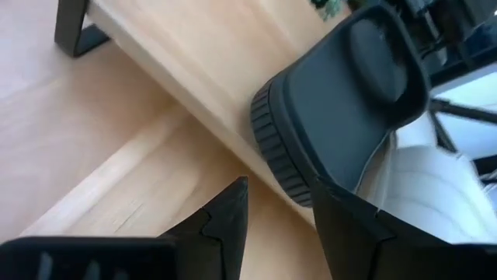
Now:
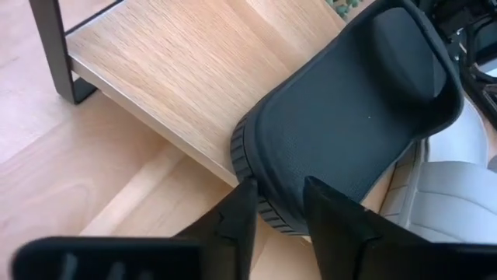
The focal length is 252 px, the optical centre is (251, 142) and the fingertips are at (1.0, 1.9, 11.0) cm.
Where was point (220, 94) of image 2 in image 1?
[229, 64]
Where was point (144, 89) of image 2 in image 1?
[159, 42]
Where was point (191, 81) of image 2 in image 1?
[203, 46]
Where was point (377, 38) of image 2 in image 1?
[352, 45]
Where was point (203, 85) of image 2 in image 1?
[213, 52]
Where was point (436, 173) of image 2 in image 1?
[405, 157]
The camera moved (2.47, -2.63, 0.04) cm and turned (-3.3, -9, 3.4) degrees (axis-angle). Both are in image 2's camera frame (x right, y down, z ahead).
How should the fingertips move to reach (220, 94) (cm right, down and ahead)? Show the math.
Same point in image 1: (229, 64)
Lens distortion: small
With the camera's turn undone = (229, 64) rotated by (3.3, 9, -3.4) degrees = (264, 48)
Parallax in y = 48 - 94 = -46 px
Pixels from centre = 48 - 142 = -94 px
Depth = (focal length × move down - pixels from centre × move ahead) / parallax = (252 × (-2.63) - (-94) × 0.04) / (-46) = (-662.76 - (-3.76)) / (-46) = -659 / (-46) = 14.3 cm
Right of the camera = (x - centre x) × depth / focal length = (220 - 251) × 14.3 / 252 = -1.8 cm
Down from the camera = (y - centre y) × depth / focal length = (94 - 142) × 14.3 / 252 = -2.7 cm
From the fingertips = (right, down, depth) - fingertips = (-1.8, -2.7, 14.3) - (1.0, 1.9, 11.0) = (-2.8, -4.6, 3.3) cm
Would the fingertips close on that exact spot? no
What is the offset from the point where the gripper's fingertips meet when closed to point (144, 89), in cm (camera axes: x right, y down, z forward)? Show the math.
Same point in image 1: (159, 42)
Lens distortion: small
With the camera's turn undone = (159, 42) rotated by (3.3, 9, -3.4) degrees = (194, 34)
Parallax in y = 34 - 89 = -55 px
Pixels from centre = 34 - 142 = -108 px
Depth = (focal length × move down - pixels from centre × move ahead) / parallax = (252 × (-2.63) - (-108) × 0.04) / (-55) = (-662.76 - (-4.32)) / (-55) = -658.44 / (-55) = 12.0 cm
Right of the camera = (x - centre x) × depth / focal length = (144 - 251) × 12.0 / 252 = -5.1 cm
Down from the camera = (y - centre y) × depth / focal length = (89 - 142) × 12.0 / 252 = -2.5 cm
From the fingertips = (right, down, depth) - fingertips = (-5.1, -2.5, 12.0) - (1.0, 1.9, 11.0) = (-6.1, -4.4, 1.0) cm
Would the fingertips close on that exact spot? no
